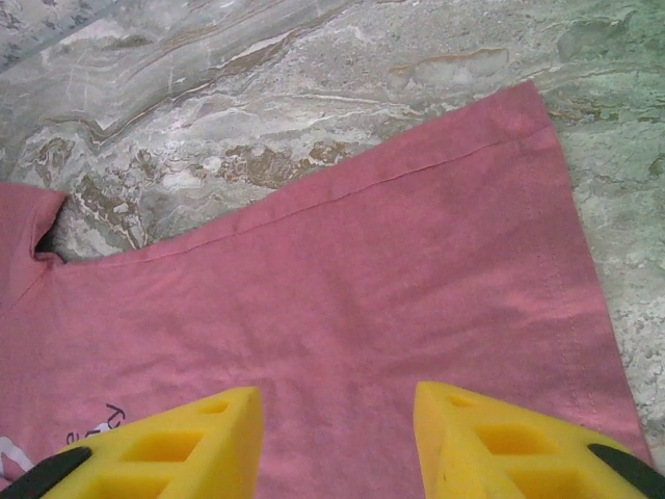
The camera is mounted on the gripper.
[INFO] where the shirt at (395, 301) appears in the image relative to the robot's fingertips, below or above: above
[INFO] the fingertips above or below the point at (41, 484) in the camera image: above
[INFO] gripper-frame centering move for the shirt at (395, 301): 3.3 cm right; 4.8 cm down
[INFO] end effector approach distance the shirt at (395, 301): 11.9 cm
